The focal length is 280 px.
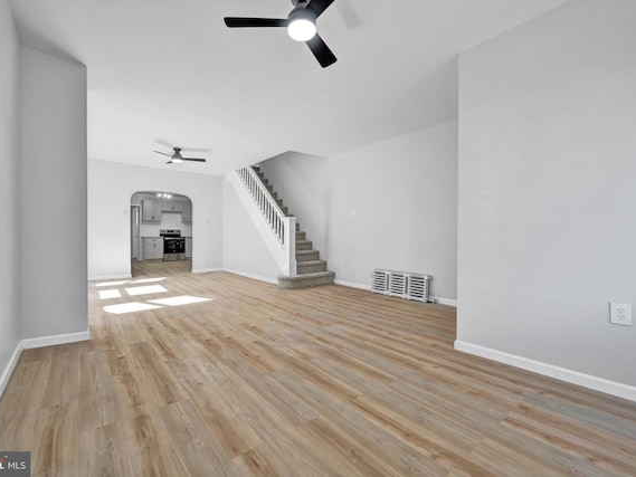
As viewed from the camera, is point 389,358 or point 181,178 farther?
point 181,178

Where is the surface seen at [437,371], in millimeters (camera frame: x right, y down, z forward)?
(873, 975, 2093)

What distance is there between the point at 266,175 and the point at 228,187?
1118 millimetres

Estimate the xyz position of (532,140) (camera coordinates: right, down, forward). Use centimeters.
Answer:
(158, -73, 213)

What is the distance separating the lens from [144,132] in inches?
174

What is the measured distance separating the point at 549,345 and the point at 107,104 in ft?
16.8

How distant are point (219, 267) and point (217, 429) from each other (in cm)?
683

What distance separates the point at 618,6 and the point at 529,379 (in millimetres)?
2479

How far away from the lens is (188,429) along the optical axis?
1399mm

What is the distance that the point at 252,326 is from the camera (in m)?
3.06

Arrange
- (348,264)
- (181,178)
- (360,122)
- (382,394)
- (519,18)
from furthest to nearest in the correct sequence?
(181,178)
(348,264)
(360,122)
(519,18)
(382,394)

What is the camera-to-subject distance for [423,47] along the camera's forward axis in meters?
2.45

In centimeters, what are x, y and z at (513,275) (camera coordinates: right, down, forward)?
(150, 28, 221)

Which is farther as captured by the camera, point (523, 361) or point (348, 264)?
point (348, 264)

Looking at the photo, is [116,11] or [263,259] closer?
[116,11]

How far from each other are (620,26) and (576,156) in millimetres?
802

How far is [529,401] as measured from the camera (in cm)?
173

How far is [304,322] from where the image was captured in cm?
324

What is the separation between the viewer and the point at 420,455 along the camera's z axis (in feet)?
4.18

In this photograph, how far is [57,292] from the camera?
2.48 metres

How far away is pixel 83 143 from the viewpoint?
8.52 ft

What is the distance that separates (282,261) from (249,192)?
2.12 meters

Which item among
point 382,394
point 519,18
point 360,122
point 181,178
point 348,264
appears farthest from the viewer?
point 181,178
